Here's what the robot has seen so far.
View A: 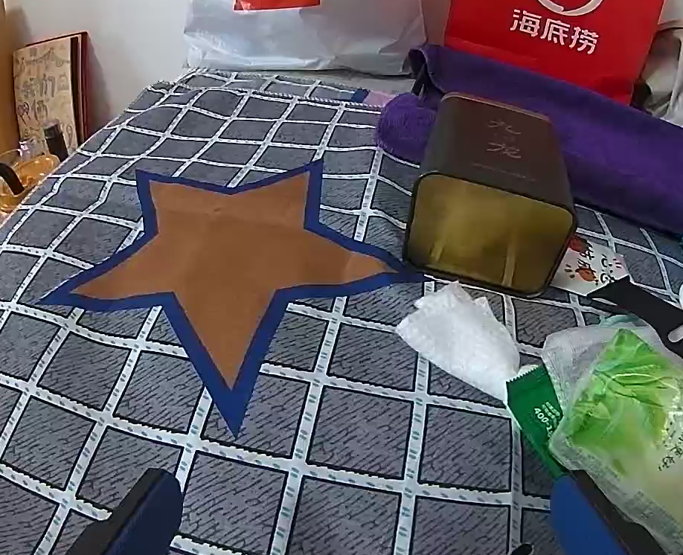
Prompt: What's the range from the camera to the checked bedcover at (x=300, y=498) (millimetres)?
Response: 151

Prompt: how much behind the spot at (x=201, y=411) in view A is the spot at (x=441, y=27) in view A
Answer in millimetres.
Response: 306

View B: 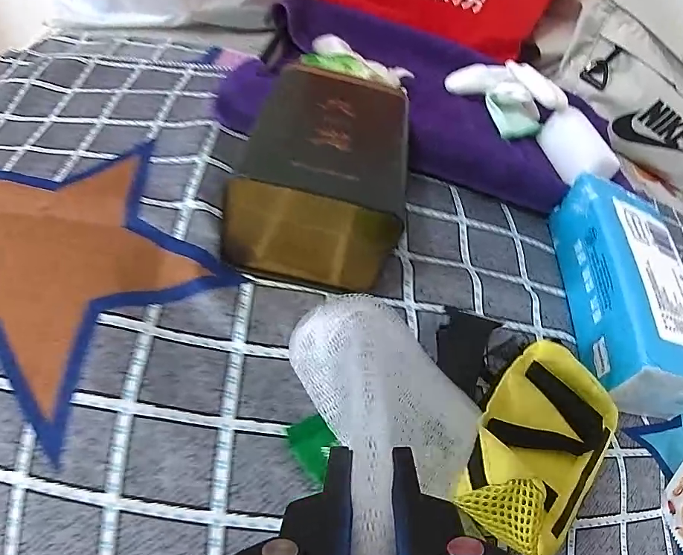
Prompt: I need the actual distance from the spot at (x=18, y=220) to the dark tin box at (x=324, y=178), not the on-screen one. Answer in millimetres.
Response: 173

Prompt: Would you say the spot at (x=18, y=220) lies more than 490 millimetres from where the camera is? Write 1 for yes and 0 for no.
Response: 0

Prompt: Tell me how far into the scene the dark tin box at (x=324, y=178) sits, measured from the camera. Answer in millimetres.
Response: 192

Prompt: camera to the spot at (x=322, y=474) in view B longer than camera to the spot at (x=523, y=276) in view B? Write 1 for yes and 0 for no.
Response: 0

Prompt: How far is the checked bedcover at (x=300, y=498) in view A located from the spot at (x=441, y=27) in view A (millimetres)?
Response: 519

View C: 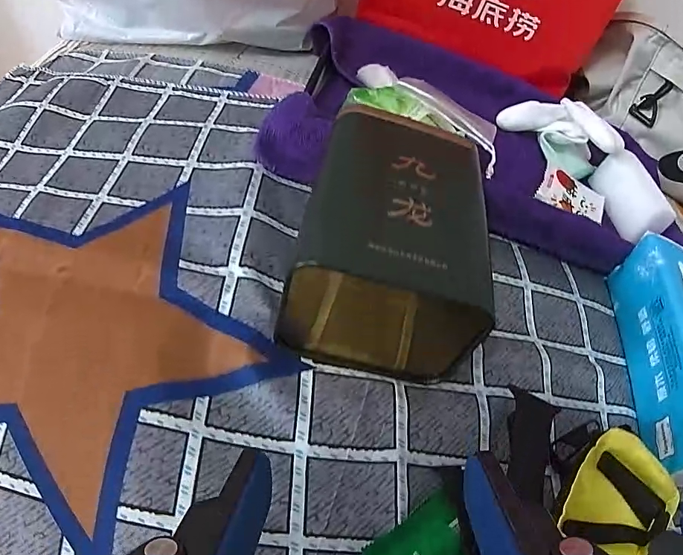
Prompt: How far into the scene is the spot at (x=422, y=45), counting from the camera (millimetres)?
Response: 388

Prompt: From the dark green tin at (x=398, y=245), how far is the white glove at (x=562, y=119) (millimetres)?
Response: 289

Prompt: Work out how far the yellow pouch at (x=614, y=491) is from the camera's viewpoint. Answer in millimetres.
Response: 173

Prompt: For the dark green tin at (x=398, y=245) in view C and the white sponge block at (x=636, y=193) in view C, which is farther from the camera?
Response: white sponge block

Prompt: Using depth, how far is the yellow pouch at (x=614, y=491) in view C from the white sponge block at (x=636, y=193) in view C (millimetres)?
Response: 258

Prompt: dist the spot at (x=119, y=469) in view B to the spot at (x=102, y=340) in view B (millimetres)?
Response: 59

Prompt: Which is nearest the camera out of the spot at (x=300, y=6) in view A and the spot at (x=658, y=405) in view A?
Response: spot at (x=658, y=405) in view A

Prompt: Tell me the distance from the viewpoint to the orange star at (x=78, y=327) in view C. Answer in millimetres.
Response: 178

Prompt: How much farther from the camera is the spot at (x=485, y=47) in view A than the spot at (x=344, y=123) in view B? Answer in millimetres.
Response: 221

